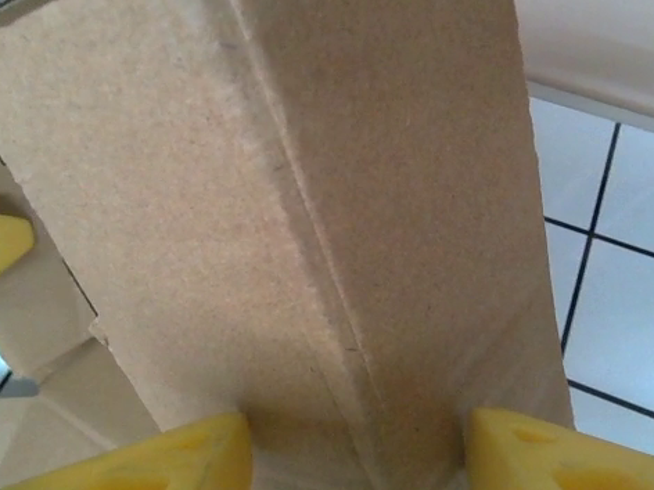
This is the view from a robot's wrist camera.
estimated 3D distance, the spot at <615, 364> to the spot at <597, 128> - 173mm
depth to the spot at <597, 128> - 385mm
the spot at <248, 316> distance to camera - 81mm
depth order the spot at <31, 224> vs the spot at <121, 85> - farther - the spot at <31, 224>
